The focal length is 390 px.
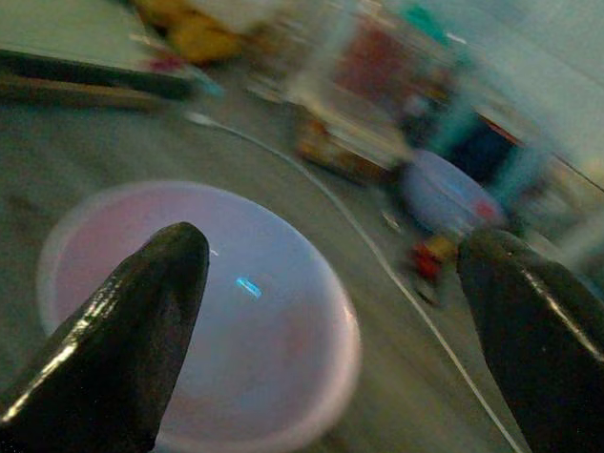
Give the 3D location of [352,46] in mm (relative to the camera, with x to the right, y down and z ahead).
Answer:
(64, -230, 488)

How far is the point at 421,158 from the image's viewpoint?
49.3 centimetres

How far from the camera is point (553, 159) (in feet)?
1.643

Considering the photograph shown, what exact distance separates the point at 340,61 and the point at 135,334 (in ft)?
1.637

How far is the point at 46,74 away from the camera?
297mm

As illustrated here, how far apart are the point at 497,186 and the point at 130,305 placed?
0.559m

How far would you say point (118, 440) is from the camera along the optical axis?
64mm

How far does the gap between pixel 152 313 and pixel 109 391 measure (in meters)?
0.014

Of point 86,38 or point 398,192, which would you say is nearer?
point 86,38

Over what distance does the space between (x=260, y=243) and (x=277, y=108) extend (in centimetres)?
32.8

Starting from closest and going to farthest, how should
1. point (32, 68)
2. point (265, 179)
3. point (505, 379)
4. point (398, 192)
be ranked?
point (505, 379) < point (32, 68) < point (265, 179) < point (398, 192)

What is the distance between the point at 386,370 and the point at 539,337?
22.6 cm

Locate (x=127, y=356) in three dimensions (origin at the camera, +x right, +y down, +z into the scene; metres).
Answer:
(-0.028, 0.021, 0.063)

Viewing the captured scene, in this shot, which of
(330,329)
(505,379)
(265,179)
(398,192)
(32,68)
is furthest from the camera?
(398,192)

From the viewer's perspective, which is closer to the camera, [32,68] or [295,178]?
[32,68]

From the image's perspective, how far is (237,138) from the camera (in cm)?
39.7

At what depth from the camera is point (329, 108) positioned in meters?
0.427

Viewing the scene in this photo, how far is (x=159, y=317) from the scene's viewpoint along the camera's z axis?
72 mm

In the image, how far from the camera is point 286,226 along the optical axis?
0.225 m

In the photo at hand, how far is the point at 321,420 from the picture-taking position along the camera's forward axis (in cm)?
15.3

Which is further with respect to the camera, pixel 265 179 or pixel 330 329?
pixel 265 179

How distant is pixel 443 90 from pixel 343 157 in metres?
0.204

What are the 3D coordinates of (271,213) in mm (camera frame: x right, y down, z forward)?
(-18, -8, 225)
